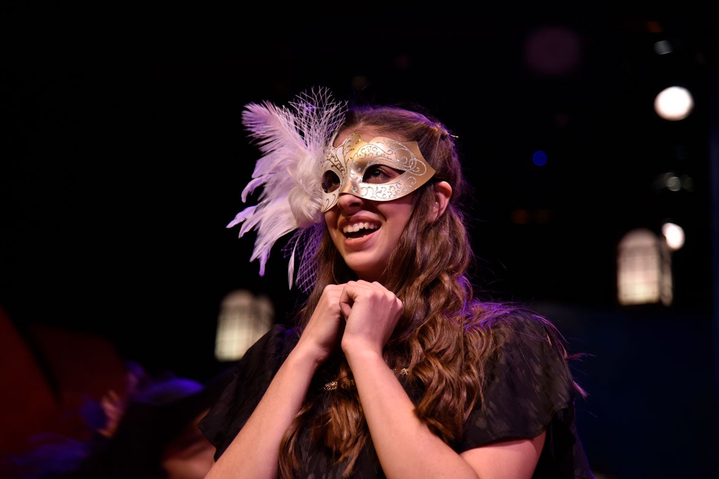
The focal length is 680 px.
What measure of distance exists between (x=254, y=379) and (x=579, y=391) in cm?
77

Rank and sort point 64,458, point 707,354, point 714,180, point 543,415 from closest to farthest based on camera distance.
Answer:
point 543,415 → point 64,458 → point 714,180 → point 707,354

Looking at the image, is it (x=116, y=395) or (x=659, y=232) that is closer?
(x=116, y=395)

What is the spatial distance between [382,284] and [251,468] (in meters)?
0.57

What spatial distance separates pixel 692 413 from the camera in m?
7.25

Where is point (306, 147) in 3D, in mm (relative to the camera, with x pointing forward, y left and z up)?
(1955, 152, 262)

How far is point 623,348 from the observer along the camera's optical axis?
25.0ft

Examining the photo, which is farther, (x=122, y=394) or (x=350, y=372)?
(x=122, y=394)

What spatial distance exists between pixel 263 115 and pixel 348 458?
1100 mm

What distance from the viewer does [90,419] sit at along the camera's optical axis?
304 cm

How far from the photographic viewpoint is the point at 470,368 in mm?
1420

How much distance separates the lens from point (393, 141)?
70.0 inches

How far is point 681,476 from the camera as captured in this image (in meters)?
7.23

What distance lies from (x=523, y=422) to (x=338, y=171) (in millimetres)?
802

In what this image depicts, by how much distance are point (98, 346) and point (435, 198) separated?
2.72 m

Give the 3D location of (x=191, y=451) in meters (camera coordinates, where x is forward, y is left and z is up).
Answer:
(2.86, 0.70, -0.89)

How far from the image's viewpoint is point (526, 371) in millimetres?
1424

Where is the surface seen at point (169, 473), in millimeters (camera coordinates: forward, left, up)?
(2828, 784, -966)

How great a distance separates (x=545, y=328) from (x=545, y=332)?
0.03 metres

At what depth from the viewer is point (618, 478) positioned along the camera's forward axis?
23.6 ft

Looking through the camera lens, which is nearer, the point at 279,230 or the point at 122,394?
the point at 279,230

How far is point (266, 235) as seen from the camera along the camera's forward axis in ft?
6.54

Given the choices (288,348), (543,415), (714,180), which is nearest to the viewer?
(543,415)
